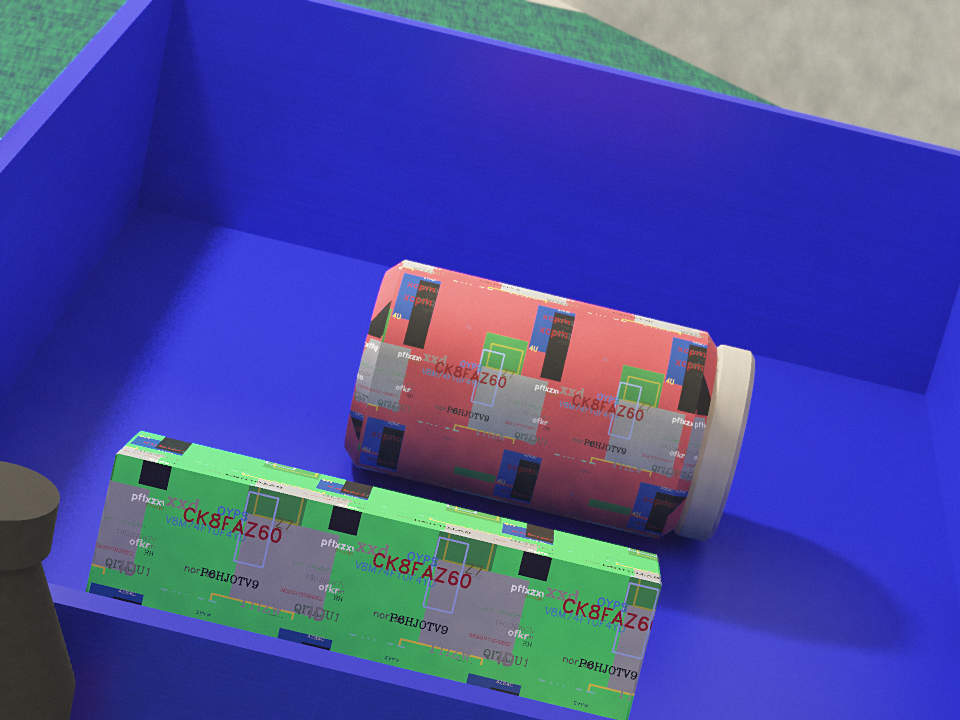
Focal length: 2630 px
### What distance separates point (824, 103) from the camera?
500.8 cm

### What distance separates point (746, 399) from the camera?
99.3 cm

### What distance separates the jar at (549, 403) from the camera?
98.5 cm

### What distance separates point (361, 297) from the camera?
119.8 cm

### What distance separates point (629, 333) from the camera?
100.1 cm

